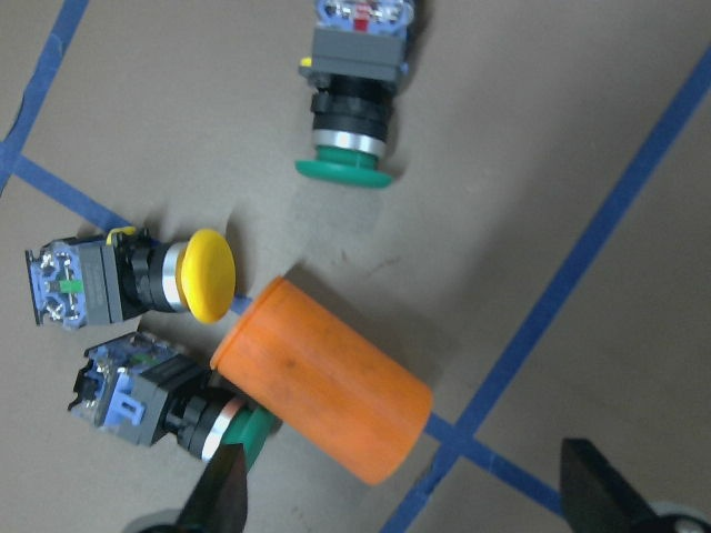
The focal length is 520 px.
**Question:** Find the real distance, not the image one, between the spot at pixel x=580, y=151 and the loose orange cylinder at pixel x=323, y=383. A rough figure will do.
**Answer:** roughly 140 millimetres

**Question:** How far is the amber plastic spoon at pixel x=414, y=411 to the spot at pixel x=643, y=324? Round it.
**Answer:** I can't tell, because I don't see any amber plastic spoon.

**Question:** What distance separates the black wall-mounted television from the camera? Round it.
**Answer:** The camera can't see the black wall-mounted television from here.

